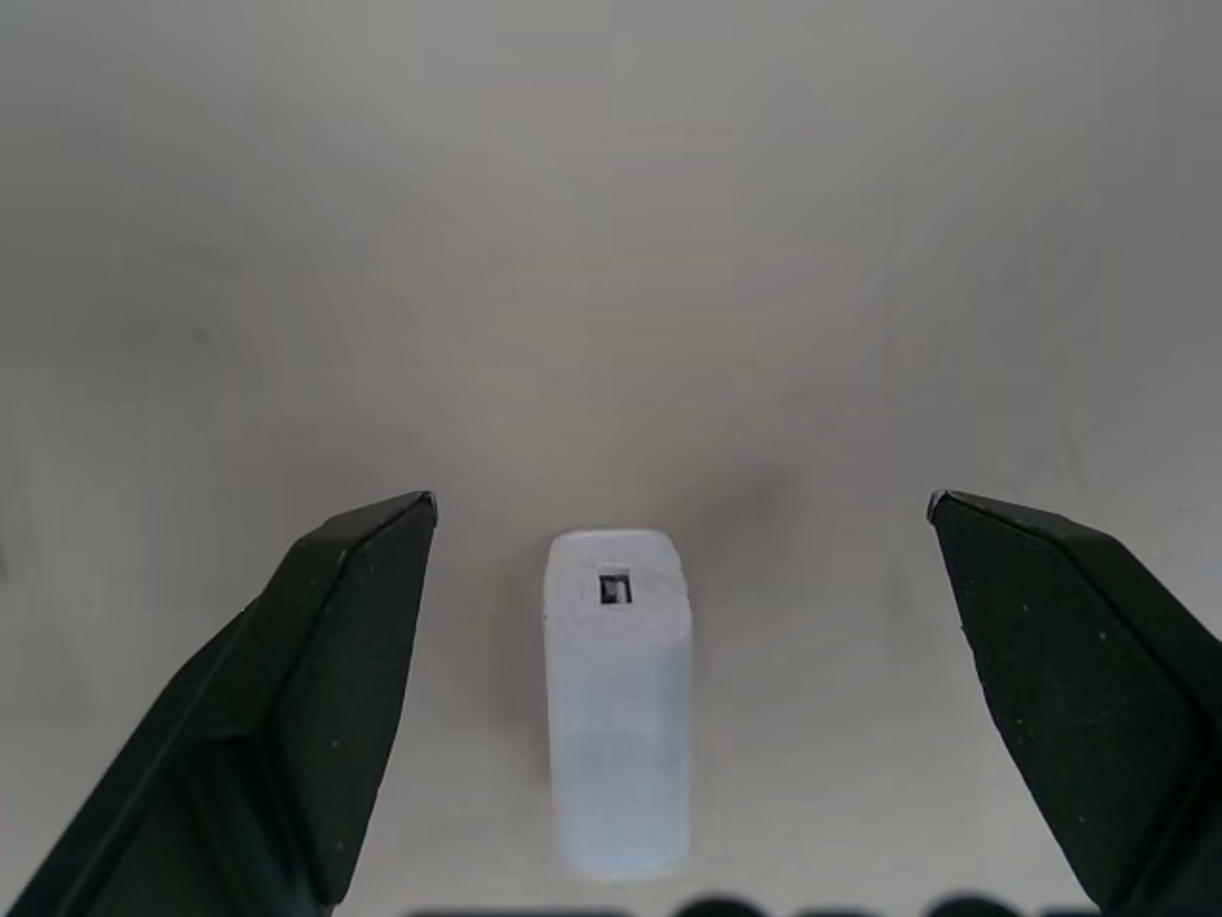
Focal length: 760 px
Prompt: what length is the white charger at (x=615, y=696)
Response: Looks like 0.054 metres.

